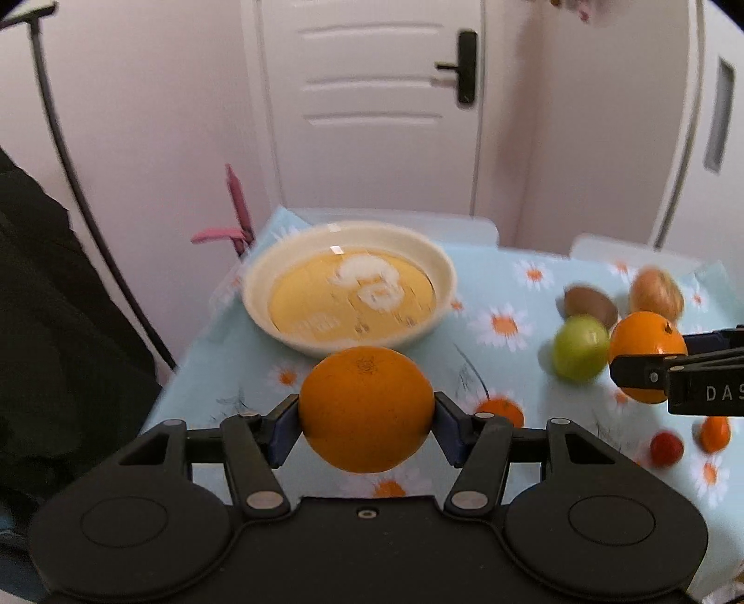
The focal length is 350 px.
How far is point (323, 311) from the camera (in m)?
0.328
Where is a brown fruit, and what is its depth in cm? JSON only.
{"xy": [582, 298], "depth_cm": 29.7}
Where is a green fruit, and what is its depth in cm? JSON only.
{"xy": [582, 340], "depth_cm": 23.5}
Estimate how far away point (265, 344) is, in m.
0.305
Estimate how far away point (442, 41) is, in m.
0.831
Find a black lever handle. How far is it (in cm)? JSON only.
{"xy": [466, 68], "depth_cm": 86.9}
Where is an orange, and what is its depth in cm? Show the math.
Location: (365, 401)
Edges: (299, 410), (434, 410)
Size in pixels = 434 - 299 = 135 px
Actual size ~ 5.3 cm
Distance from the camera = focal length * actual size / size in pixels = 350 * 5.3 / 135 = 13.7 cm
